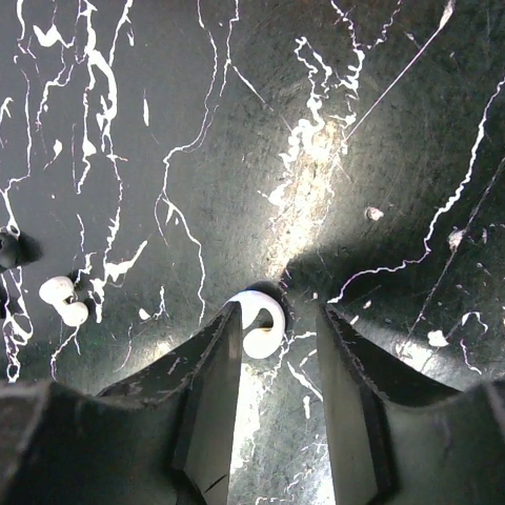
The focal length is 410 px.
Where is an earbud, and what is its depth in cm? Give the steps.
Position in the image: (56, 291)
Endpoints: (47, 279), (84, 320)
Apparent size = √((84 - 47)² + (320 - 279)²) = 55 px
Physical size ≈ 2.8 cm
Depth = focal length × physical size / apparent size = 410 × 2.8 / 55 = 20.9 cm
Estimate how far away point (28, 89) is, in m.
0.19
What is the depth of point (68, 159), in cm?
19.5
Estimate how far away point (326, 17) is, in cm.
12.9
